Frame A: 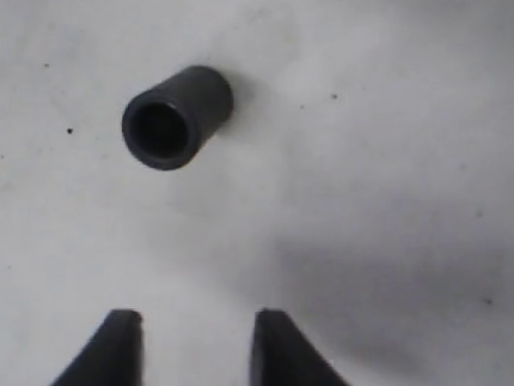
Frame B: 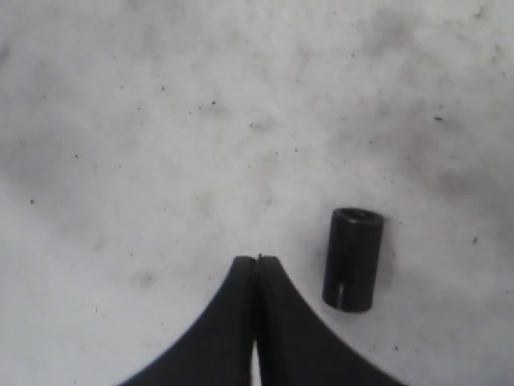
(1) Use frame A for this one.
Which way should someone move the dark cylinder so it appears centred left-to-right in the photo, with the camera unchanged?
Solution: right
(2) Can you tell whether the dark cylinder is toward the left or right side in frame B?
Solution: right
